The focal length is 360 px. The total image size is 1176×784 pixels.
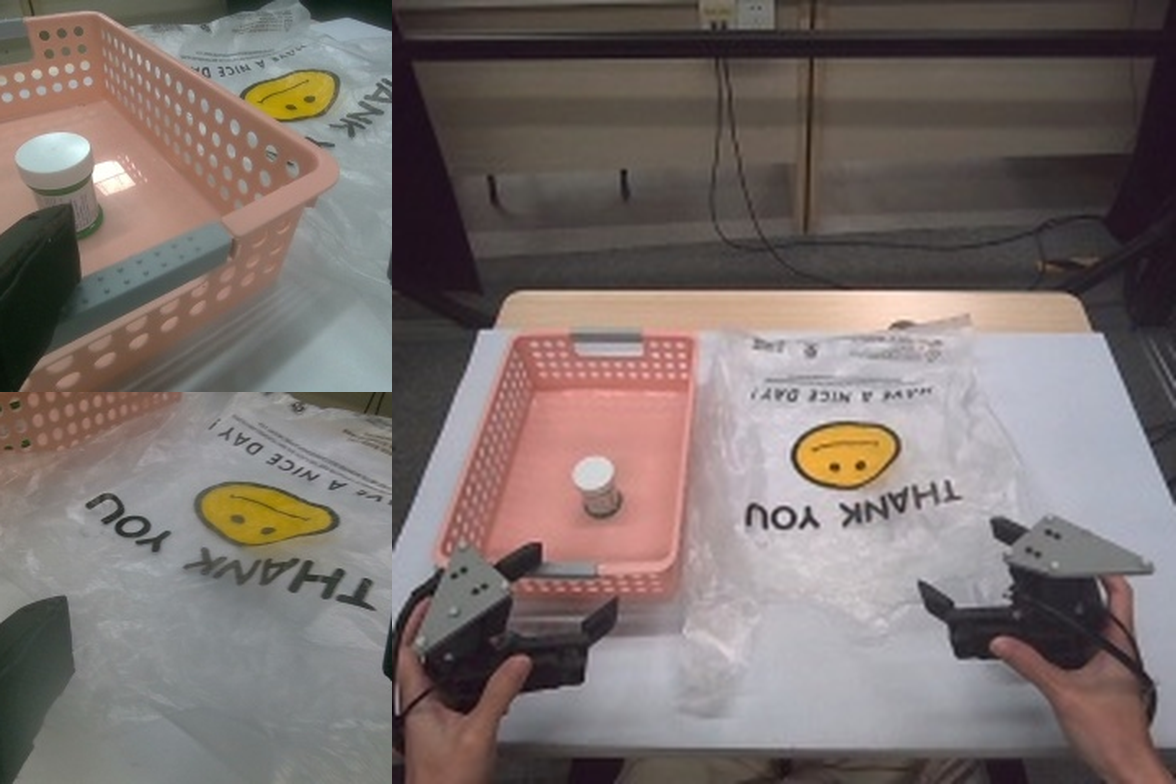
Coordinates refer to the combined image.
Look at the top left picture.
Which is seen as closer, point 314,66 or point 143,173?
point 143,173

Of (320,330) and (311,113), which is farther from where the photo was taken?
(311,113)

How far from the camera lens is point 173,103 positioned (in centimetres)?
24.8

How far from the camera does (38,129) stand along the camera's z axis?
317 millimetres

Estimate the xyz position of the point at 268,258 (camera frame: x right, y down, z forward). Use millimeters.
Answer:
(36, 31, 176)

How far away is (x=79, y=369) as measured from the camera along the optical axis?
138 mm

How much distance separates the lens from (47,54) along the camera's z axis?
1.070 ft

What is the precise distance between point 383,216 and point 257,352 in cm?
14.0

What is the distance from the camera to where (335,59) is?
437mm

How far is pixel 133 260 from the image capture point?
0.11 meters

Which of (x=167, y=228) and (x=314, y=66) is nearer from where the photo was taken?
(x=167, y=228)

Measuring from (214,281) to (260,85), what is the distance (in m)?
0.30

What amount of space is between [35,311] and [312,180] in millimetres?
110

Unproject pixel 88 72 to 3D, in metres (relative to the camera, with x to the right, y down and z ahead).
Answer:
(-0.104, -0.120, 0.345)

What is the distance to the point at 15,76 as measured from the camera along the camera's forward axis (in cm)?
31.6

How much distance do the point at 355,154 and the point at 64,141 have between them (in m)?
0.24

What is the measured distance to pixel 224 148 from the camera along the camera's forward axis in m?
0.21

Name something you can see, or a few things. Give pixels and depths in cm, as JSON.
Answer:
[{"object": "pink perforated basket", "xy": [278, 175], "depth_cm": 17.9}, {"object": "green label", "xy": [57, 177], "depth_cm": 18.8}]
